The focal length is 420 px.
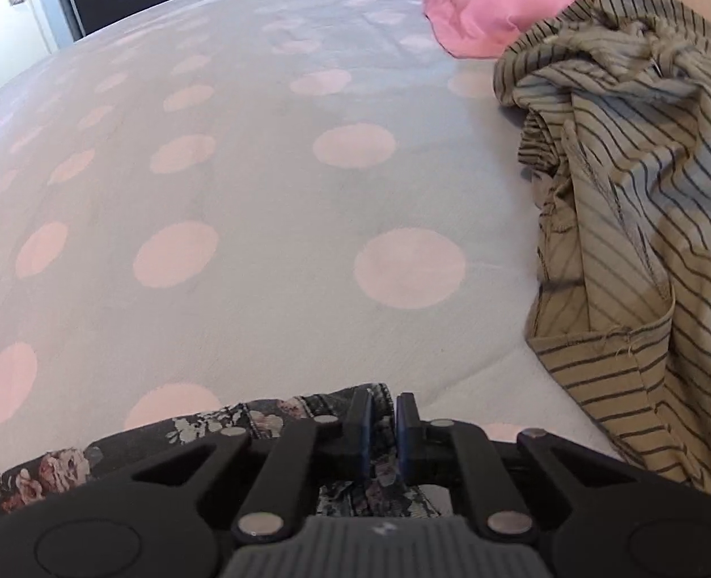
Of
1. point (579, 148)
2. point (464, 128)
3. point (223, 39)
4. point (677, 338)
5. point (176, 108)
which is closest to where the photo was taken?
point (677, 338)

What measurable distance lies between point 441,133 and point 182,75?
1.379ft

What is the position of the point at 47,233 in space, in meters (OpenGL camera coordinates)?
(-0.322, 0.058, -0.352)

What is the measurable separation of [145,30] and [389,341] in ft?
3.32

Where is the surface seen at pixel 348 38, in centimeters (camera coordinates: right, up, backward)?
(-1.6, 35.8, -53.1)

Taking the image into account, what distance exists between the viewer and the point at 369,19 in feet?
1.92

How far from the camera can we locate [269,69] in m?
0.49

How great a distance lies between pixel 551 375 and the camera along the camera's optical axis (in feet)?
0.69

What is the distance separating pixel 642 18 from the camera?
0.24 metres

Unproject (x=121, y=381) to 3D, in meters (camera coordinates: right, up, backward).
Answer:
(-0.154, -0.059, -0.242)

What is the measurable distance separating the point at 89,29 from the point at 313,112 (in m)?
2.19

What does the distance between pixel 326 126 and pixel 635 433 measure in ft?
1.16

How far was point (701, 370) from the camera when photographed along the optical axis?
16.3cm

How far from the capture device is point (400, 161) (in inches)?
13.26

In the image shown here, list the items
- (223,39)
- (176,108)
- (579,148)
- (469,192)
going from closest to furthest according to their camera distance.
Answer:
(579,148), (469,192), (176,108), (223,39)

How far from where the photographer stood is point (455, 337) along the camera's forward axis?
236 mm

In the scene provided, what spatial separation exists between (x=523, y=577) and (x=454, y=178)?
1.010 feet

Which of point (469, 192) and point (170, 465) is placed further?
point (469, 192)

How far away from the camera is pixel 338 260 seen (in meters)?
0.28

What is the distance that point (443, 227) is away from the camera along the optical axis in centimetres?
28.8

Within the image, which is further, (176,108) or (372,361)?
(176,108)

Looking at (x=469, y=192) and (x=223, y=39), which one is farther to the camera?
(x=223, y=39)

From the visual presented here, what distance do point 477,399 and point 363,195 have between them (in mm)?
176
